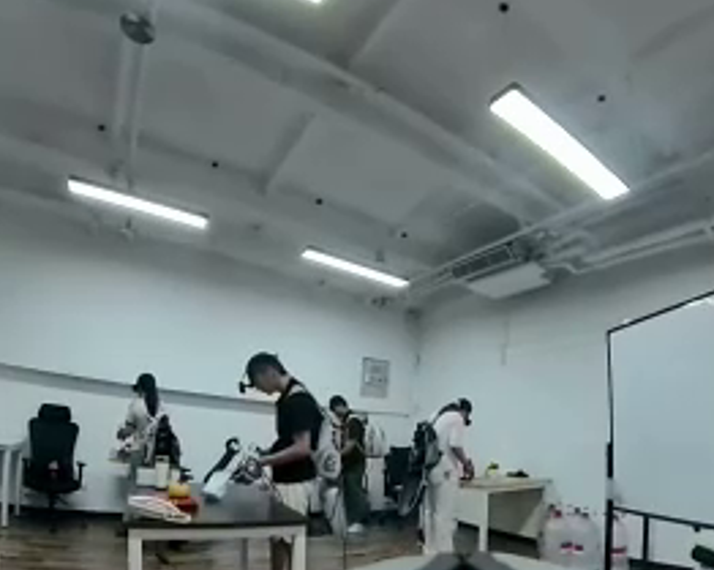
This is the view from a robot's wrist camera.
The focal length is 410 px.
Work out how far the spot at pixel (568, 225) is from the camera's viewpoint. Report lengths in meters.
3.580 meters.
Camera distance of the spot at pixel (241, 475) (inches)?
About 85.3 inches.
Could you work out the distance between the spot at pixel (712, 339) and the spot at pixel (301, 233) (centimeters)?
Approximately 422.4 centimeters.
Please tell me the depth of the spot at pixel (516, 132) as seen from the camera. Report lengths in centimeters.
Its depth is about 322.9 centimeters.
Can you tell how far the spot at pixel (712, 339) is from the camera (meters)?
Estimated at 1.121 meters.
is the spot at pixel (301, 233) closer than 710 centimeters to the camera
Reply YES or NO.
YES
